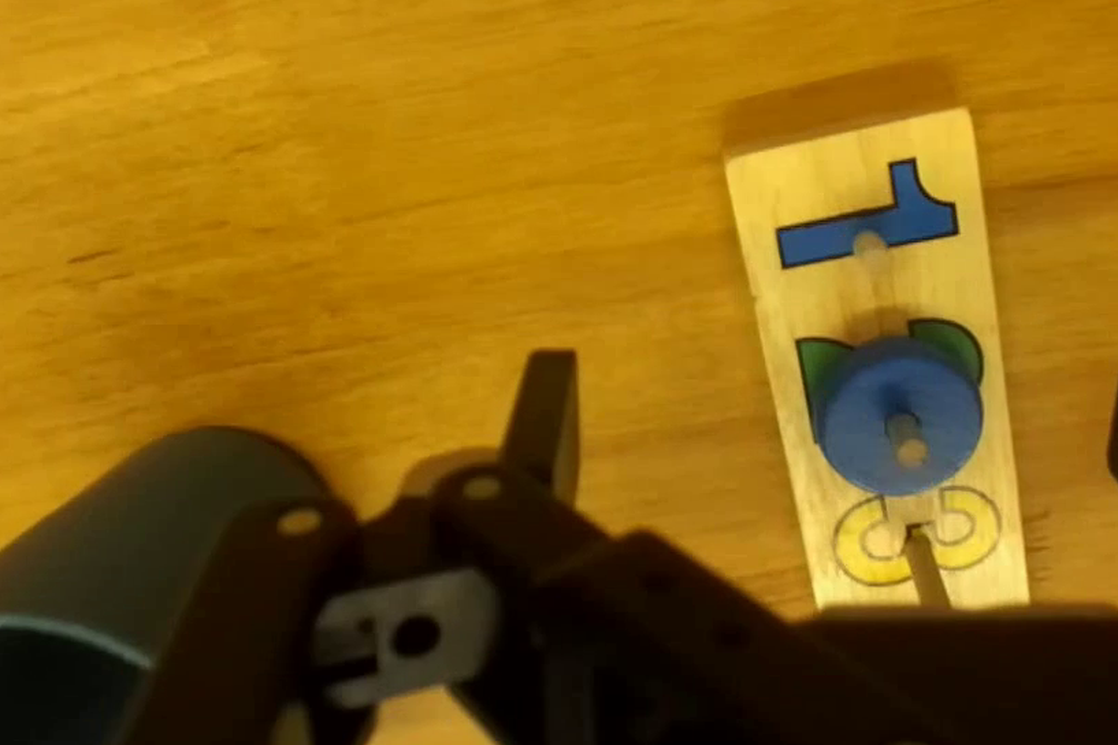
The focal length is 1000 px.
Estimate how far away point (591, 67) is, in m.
0.216
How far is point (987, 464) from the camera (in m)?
0.237
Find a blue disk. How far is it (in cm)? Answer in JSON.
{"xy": [898, 381], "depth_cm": 21.9}
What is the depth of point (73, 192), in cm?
22.7
